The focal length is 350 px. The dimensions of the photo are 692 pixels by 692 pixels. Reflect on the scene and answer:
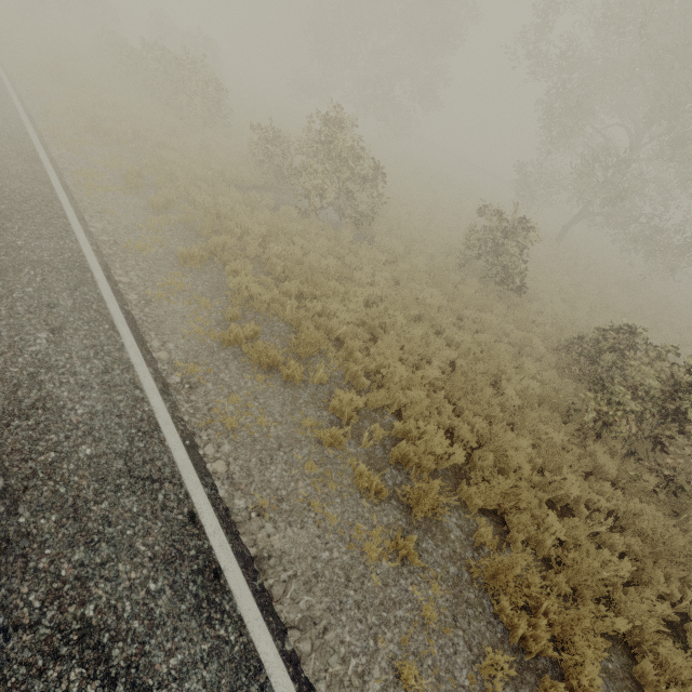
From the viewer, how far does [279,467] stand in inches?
199

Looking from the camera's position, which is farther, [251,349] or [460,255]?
[460,255]

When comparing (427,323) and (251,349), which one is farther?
(427,323)

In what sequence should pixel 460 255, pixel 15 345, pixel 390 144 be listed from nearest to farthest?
pixel 15 345
pixel 460 255
pixel 390 144

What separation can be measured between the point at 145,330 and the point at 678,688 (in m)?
9.09

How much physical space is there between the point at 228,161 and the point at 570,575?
1664 centimetres

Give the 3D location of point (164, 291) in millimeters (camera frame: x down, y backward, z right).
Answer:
(-1139, -7215, -3777)

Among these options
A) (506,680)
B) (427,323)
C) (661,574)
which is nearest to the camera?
(506,680)

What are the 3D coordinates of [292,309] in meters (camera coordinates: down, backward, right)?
(-0.84, -8.03, -1.24)

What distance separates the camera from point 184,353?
20.1ft

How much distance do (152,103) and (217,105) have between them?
3353mm

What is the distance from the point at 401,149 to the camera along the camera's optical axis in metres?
34.7

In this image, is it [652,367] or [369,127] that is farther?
[369,127]

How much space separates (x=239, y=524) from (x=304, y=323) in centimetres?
398

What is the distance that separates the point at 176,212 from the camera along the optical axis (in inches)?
396

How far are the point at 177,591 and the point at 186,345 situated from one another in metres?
3.93

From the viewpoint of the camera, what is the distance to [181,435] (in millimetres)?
4801

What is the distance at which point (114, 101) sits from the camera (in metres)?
15.9

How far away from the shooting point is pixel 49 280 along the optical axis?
6117 mm

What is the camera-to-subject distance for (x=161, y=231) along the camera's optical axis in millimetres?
8883

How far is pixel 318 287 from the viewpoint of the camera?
354 inches
